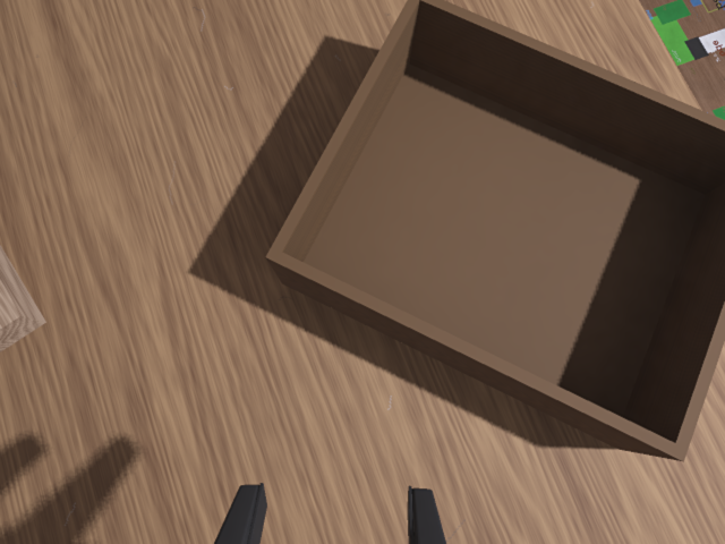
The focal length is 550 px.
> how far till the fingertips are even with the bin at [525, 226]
~6.3 inches
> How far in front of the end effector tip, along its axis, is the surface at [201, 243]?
~5.9 inches
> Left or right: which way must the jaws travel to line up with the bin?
Right
